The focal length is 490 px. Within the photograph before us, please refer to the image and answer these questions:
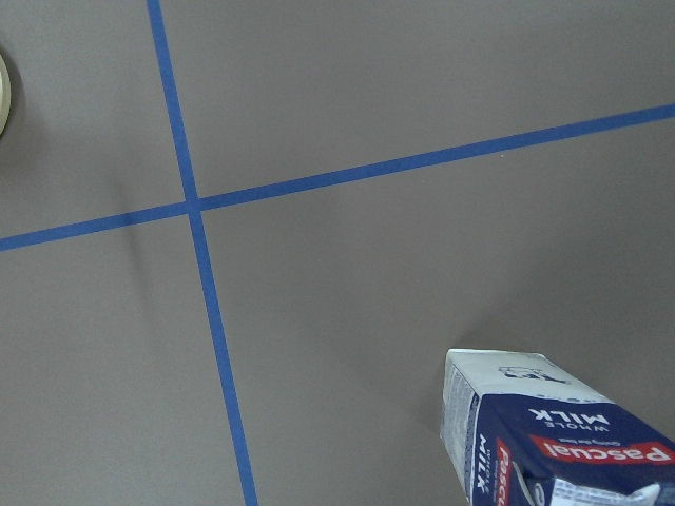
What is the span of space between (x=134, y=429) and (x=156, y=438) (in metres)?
0.019

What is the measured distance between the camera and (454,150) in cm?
37.4

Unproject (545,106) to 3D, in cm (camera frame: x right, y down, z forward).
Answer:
(15.7, -11.3, 37.0)

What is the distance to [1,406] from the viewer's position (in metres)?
0.394

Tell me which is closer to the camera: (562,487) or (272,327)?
(562,487)

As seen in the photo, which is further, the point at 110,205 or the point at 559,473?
the point at 110,205

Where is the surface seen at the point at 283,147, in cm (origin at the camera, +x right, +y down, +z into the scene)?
(-4.2, -8.4, 38.0)

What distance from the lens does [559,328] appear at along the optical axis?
37.3cm

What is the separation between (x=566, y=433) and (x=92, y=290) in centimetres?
34.6

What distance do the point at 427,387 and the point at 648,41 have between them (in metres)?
0.310

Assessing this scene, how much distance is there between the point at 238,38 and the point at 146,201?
0.479 feet

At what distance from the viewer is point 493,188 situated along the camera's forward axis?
0.373m

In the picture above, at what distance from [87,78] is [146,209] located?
113 mm

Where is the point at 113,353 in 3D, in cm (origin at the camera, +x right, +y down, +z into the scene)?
(-17.8, 7.8, 38.9)

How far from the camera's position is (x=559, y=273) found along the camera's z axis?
37.3 cm

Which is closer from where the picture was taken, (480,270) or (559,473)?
(559,473)

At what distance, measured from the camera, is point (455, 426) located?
317 millimetres

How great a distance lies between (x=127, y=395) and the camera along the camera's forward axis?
1.276ft

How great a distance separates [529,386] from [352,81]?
0.819 feet

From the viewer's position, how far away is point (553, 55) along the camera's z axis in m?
0.369

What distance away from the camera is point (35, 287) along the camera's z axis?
15.37 inches
